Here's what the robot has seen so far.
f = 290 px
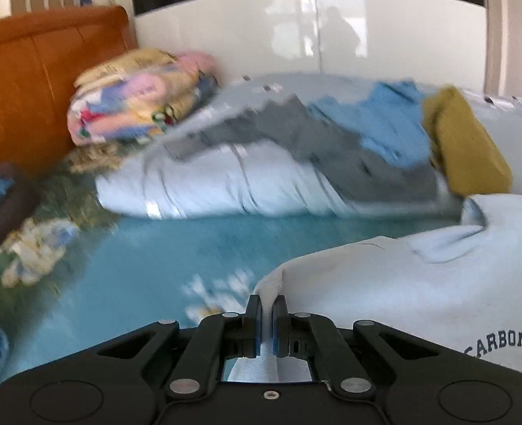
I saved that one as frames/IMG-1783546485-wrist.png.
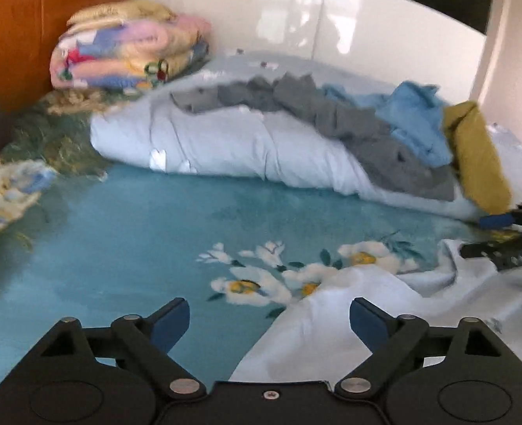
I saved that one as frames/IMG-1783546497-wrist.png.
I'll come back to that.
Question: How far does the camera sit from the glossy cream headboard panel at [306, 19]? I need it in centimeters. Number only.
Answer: 133.0

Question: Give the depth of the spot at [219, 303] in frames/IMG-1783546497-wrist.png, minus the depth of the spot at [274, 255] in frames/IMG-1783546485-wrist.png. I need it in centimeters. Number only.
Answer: -12.2

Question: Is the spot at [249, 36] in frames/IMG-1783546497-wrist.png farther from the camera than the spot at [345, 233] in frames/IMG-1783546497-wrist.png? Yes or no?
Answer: Yes

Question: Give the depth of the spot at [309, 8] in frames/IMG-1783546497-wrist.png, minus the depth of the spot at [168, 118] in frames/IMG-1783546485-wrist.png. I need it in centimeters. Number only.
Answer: 41.4

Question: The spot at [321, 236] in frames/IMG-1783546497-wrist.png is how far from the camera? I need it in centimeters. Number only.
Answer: 32.7

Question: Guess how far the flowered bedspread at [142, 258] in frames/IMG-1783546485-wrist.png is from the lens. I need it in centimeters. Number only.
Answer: 39.0

